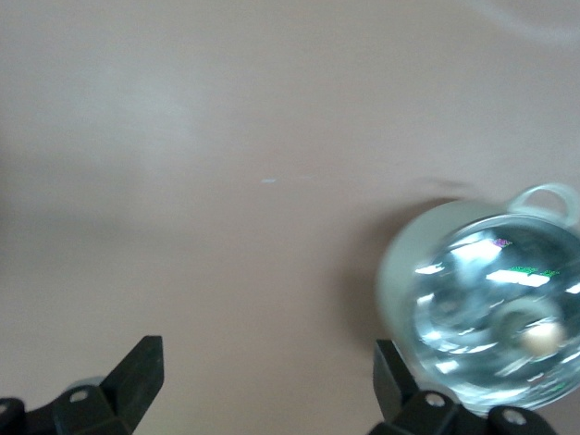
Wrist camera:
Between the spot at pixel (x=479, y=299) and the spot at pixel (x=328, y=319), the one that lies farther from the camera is the spot at pixel (x=328, y=319).
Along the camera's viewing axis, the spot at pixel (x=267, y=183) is 52.5 centimeters out.
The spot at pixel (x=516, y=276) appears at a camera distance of 45.7 centimeters.
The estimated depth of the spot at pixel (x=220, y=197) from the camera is 52.9 centimeters.
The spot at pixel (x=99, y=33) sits 50.0 centimeters from the camera.
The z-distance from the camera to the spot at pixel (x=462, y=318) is 46.0 centimeters.
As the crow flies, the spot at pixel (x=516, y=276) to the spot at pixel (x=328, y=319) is 26.4 centimeters.
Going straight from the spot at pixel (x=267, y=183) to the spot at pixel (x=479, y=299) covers 32.7 centimeters.
